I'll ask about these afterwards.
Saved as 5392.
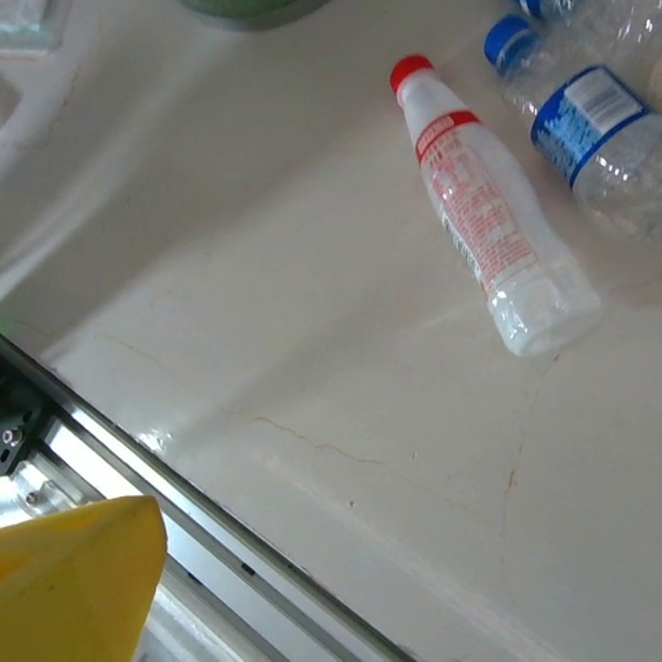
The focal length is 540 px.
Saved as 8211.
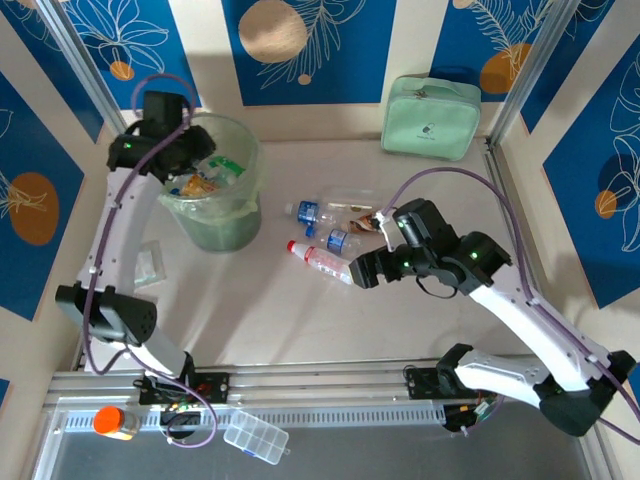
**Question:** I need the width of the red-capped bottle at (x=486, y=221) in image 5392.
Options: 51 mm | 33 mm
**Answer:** 51 mm

